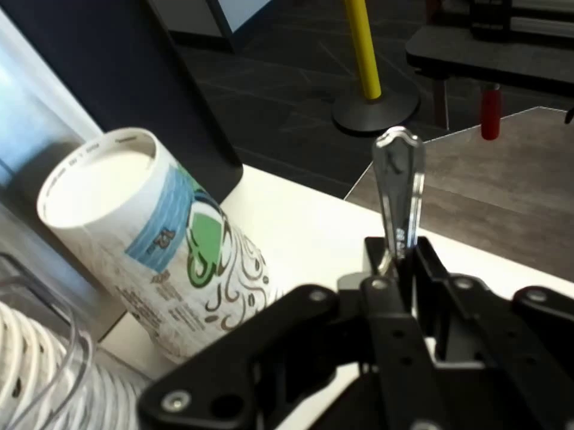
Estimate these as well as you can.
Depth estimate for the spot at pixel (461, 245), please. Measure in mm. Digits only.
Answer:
274
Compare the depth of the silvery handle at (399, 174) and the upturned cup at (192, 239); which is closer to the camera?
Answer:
silvery handle
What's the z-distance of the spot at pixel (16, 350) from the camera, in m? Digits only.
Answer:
0.180
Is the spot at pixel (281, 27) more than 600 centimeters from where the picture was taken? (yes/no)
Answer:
no
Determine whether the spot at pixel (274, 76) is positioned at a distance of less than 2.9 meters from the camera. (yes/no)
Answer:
yes
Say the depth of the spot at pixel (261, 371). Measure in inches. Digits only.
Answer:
3.8
